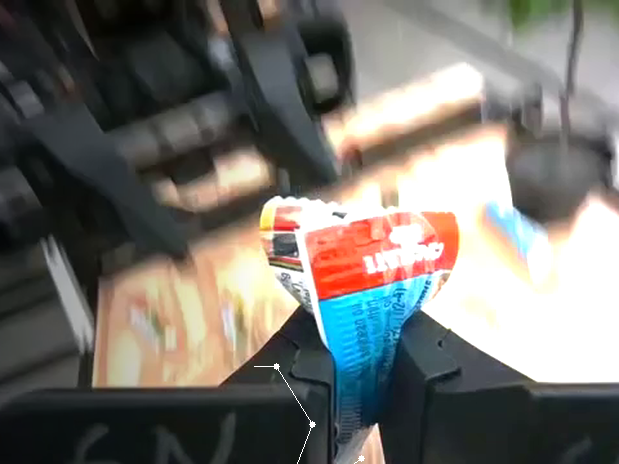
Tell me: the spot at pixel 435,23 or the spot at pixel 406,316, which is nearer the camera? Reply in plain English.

For the spot at pixel 435,23 versus the spot at pixel 406,316, closer to the camera is the spot at pixel 406,316.

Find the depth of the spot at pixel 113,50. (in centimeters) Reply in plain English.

The depth at the spot at pixel 113,50 is 18.7 centimetres.

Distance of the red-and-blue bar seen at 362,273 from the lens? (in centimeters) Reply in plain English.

Looking through the camera, the red-and-blue bar seen at 362,273 is about 7.2 centimetres away.

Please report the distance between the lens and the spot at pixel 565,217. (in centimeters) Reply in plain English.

The distance from the camera to the spot at pixel 565,217 is 50.6 centimetres.

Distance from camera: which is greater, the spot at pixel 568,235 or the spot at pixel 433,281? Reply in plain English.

Of the spot at pixel 568,235 and the spot at pixel 433,281, the one with the larger depth is the spot at pixel 568,235.

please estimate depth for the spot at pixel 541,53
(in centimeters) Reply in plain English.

The camera sees the spot at pixel 541,53 at a depth of 233.1 centimetres.

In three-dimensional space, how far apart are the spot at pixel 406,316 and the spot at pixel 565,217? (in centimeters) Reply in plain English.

Measured in 3D, the distance from the spot at pixel 406,316 to the spot at pixel 565,217 is 52.2 centimetres.

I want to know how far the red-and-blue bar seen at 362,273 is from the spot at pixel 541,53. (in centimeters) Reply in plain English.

distance from the red-and-blue bar seen at 362,273 to the spot at pixel 541,53 is roughly 280.2 centimetres

